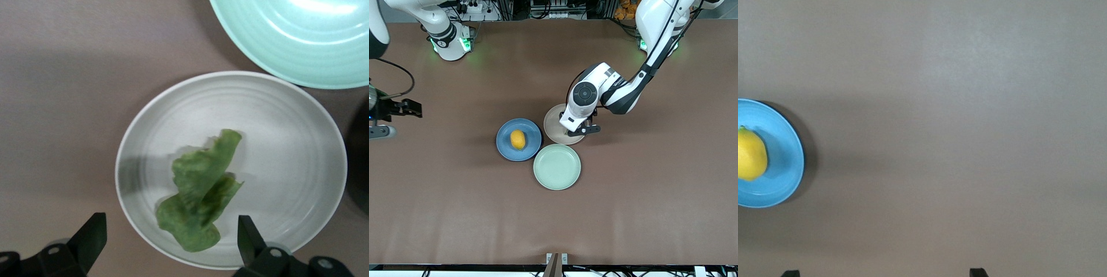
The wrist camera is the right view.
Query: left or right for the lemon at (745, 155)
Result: Left.
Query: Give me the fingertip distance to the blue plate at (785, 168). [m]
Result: 0.412m.
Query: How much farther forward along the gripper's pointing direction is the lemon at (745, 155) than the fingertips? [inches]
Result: 11.9in.
